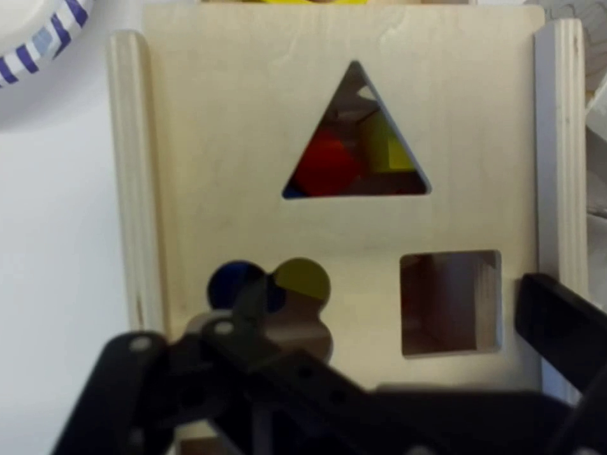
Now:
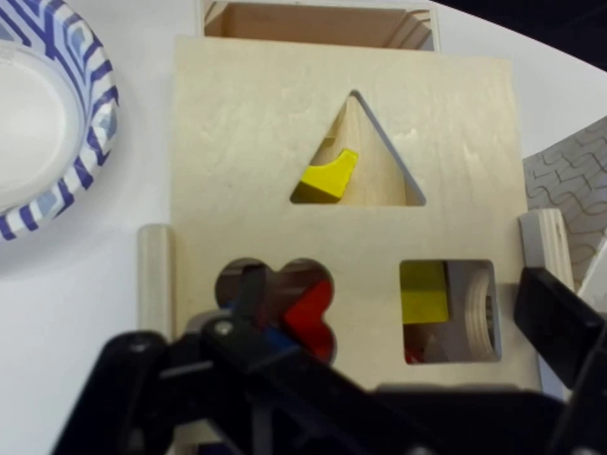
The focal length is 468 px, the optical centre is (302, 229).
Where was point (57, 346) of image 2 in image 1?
[76, 193]
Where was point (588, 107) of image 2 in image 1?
out of view
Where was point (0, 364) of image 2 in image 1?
[26, 210]
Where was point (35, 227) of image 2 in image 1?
[35, 68]
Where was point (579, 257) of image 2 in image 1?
[599, 67]
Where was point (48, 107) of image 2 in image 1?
out of view
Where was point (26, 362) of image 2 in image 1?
[49, 208]
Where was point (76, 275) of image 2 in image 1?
[84, 123]
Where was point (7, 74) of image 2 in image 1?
out of view
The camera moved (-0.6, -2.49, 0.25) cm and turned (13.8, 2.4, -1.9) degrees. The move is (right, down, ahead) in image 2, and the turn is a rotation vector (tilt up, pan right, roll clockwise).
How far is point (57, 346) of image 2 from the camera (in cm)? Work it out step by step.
Same point in image 1: (76, 193)
Lens distortion: small
Without the rotation = (76, 193) rotated by (-13.8, -2.4, 1.9) degrees = (49, 299)
Parallax in y = 299 - 346 = -47 px
Pixels from centre = 299 - 229 = 70 px
Depth = (focal length * move down - pixels from centre * move ahead) / parallax = (468 * (-2.49) - 70 * 0.25) / (-47) = (-1165.32 - 17.5) / (-47) = -1182.82 / (-47) = 25.2 cm
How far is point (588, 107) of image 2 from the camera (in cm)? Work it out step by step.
Same point in image 1: out of view, so can't triangulate
Depth by eye ≈ 32.5 cm
